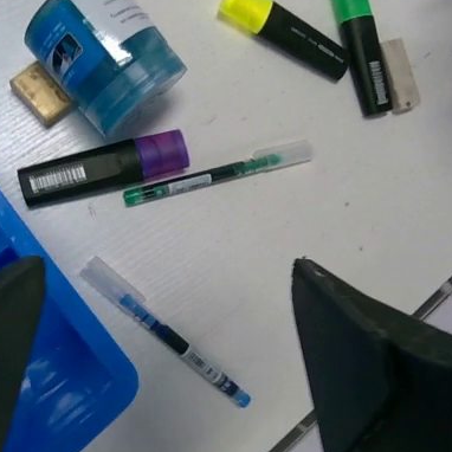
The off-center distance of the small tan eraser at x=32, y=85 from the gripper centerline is 9 cm left.
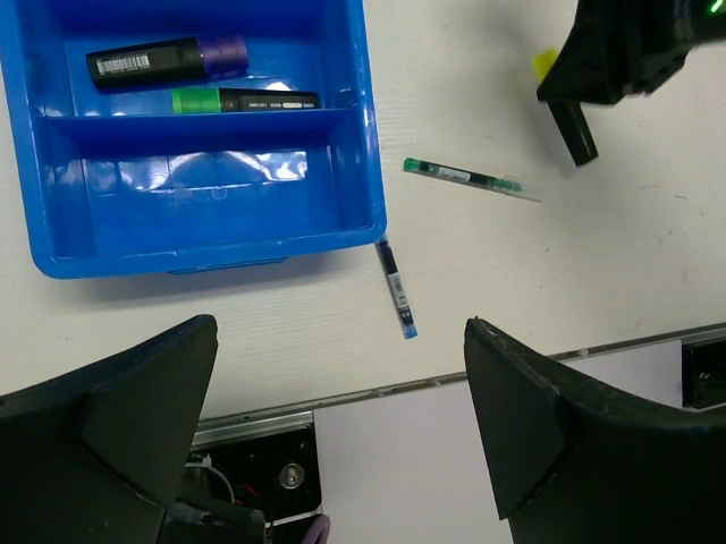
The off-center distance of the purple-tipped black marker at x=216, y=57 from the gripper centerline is 9 cm left.
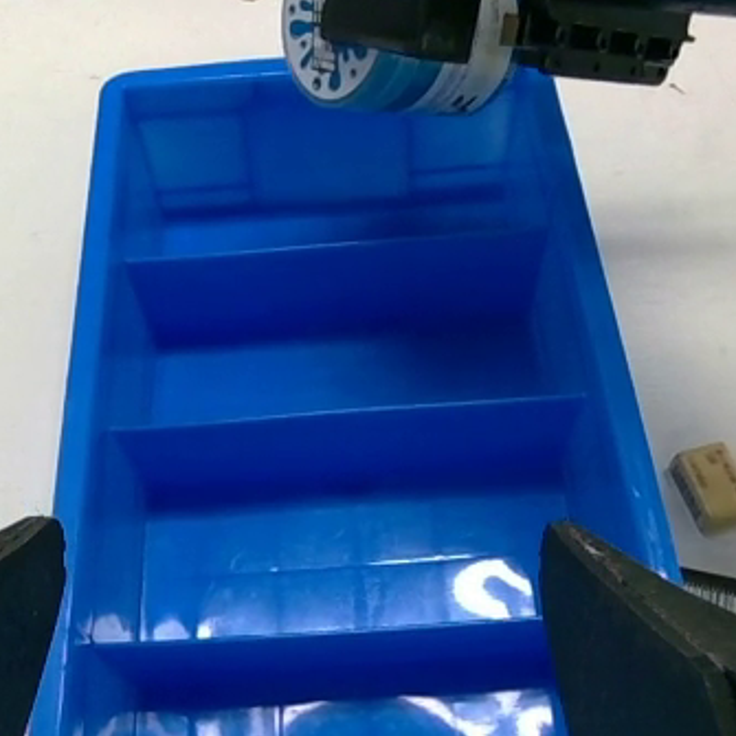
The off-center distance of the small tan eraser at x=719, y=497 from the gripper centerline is 17 cm right.
